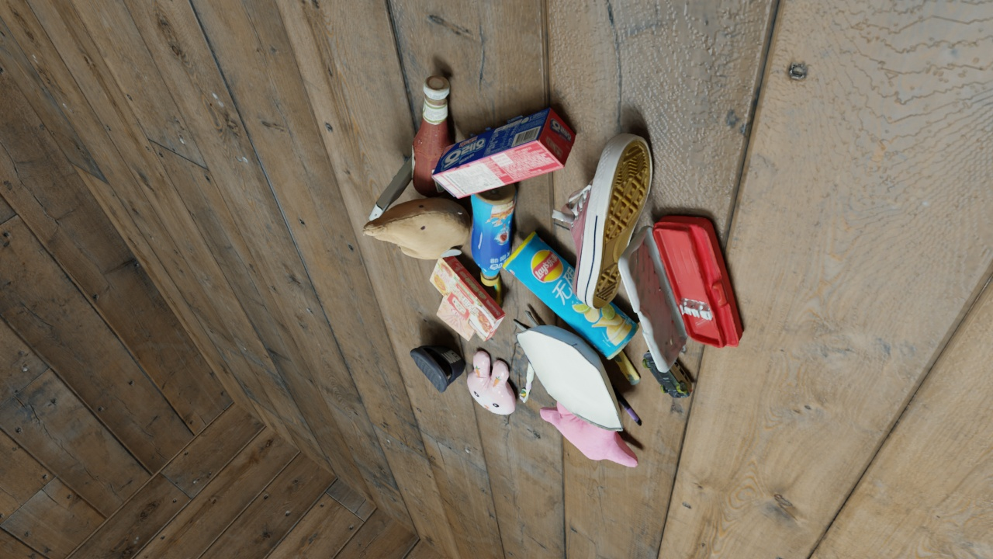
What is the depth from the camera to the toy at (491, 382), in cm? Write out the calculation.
Opposite edges: (480, 348), (497, 414)
True span across the line of sight ≈ 14.1 cm
Span in pixels = √((497 − 480)² + (414 − 348)²) = 68 px
Focal length ≈ 710 px
Depth = focal length × true span / span in pixels = 710 × 14.1 / 68 = 147.2 cm
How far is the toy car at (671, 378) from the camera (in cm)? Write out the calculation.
Opposite edges: (649, 351), (683, 397)
True span across the line of sight ≈ 8.5 cm
Span in pixels = √((683 − 649)² + (397 − 351)²) = 57 px
Depth = focal length × true span / span in pixels = 710 × 8.5 / 57 = 105.9 cm
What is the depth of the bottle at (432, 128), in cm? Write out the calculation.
Opposite edges: (445, 77), (422, 195)
True span across the line of sight ≈ 17.1 cm
Span in pixels = √((445 − 422)² + (195 − 77)²) = 120 px
Depth = focal length × true span / span in pixels = 710 × 17.1 / 120 = 101.2 cm
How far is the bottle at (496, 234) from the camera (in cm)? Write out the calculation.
Opposite edges: (493, 189), (493, 286)
True span across the line of sight ≈ 14.7 cm
Span in pixels = 286 − 189 = 97 px
Depth = focal length × true span / span in pixels = 710 × 14.7 / 97 = 107.6 cm
